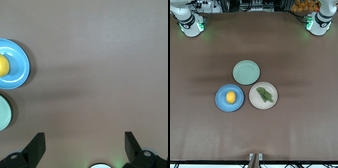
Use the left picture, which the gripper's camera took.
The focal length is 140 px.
(1) Does the gap between the lens and the blue plate at (18, 72) exceed 110 centimeters? True or false?
Solution: false
(2) The surface at (119, 142) — depth, in cm?
Solution: 64 centimeters
(3) What's the distance to the surface at (100, 41) from the camera position, in cm?
Solution: 53 centimeters
(4) Quick check: how far is the surface at (119, 142) from the blue plate at (18, 72), in cm?
Solution: 55 centimeters
(5) How far is the surface at (3, 126) to the surface at (77, 99), in cm?
Solution: 35 centimeters
(6) In this picture, how far from the camera is the surface at (7, 154), in cm?
Solution: 68 centimeters
(7) Estimate the camera's range to the surface at (83, 142). Answer in cm.
Solution: 65 centimeters
